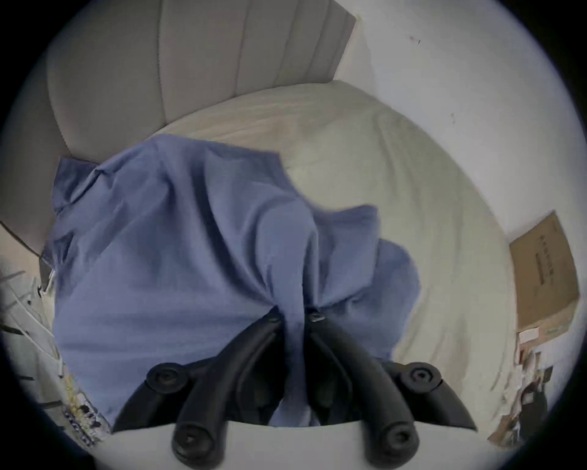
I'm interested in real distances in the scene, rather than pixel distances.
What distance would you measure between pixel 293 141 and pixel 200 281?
8.44 inches

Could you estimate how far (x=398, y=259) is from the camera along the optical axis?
16.8 cm

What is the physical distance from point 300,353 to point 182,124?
323 millimetres

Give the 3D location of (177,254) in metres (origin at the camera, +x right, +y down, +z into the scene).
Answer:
(-0.096, 0.015, 0.122)

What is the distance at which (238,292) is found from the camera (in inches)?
4.75

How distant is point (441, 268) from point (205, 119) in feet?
1.43

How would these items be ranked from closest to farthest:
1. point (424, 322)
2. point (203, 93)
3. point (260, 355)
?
point (260, 355) → point (424, 322) → point (203, 93)

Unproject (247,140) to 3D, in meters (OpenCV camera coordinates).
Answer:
(-0.062, -0.128, 0.207)

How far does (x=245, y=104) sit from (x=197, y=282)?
1.054ft

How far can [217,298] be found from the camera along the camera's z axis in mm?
116

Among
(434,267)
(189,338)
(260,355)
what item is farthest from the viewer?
(434,267)

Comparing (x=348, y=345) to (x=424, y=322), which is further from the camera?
(x=424, y=322)

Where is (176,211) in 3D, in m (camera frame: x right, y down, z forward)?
(-0.105, -0.022, 0.133)

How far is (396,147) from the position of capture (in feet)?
1.08

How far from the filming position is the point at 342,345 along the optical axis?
0.07 metres

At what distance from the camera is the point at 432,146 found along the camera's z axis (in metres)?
0.51

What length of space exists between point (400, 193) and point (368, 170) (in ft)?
0.21

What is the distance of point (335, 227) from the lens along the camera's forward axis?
0.555ft

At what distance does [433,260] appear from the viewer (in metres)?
0.20

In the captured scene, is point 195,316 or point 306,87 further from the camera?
point 306,87

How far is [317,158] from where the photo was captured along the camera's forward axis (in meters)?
0.22

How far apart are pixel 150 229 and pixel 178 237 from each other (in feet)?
0.10

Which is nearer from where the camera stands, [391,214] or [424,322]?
[424,322]
